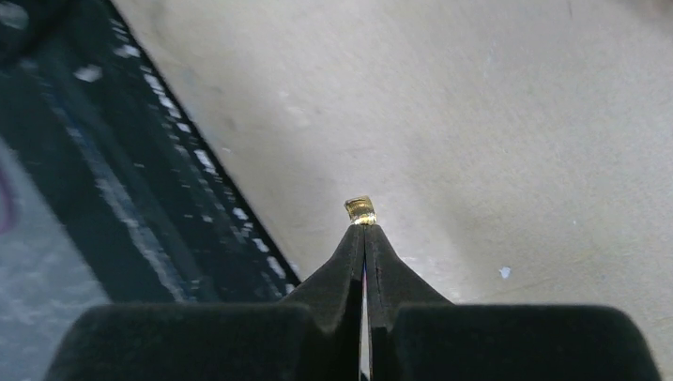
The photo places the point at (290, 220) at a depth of 0.23 m.
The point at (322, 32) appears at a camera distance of 0.20 m.
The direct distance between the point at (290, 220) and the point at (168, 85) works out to 0.10 m.
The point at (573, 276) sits 0.19 m from the camera.
